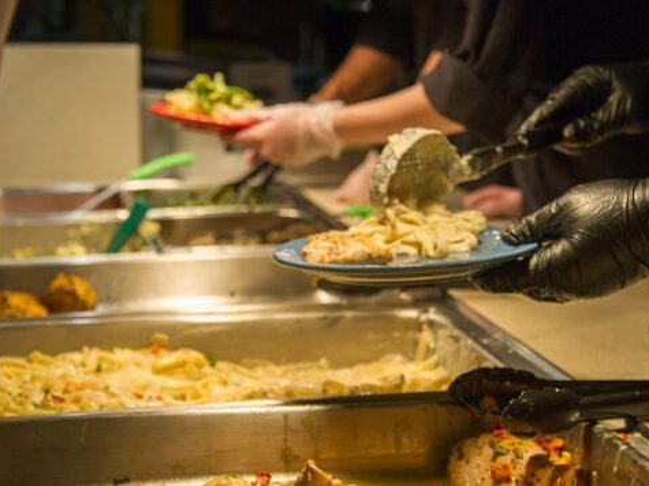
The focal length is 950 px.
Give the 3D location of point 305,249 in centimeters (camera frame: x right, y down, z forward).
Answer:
(-3, 1, 158)

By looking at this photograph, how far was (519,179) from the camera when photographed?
325 centimetres

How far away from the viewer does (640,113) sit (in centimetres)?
214

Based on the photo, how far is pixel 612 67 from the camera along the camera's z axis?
2.19 meters

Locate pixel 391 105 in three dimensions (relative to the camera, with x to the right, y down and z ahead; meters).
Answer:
(0.20, -0.42, 2.89)

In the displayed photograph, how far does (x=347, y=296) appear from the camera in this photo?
8.00 feet

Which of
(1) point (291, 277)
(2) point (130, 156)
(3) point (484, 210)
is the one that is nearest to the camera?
(1) point (291, 277)

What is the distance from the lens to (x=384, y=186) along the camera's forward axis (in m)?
1.76

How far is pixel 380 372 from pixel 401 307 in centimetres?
18

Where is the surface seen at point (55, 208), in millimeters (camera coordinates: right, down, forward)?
(-1128, -146, 3924)

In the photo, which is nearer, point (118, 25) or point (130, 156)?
point (130, 156)

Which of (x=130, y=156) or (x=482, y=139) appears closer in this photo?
(x=482, y=139)

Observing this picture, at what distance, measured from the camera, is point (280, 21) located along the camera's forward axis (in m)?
8.57

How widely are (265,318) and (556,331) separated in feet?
2.11

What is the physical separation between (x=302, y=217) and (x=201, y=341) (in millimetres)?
1238

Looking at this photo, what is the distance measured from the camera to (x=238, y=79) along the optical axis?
459 cm

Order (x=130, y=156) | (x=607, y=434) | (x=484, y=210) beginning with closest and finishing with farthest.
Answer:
(x=607, y=434) → (x=484, y=210) → (x=130, y=156)

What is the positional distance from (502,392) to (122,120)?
3.23 meters

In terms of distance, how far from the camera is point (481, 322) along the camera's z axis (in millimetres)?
2043

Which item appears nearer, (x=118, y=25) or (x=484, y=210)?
(x=484, y=210)

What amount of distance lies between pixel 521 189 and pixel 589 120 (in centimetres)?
116

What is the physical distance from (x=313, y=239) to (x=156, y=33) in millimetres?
7803

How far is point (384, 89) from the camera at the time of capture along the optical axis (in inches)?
195
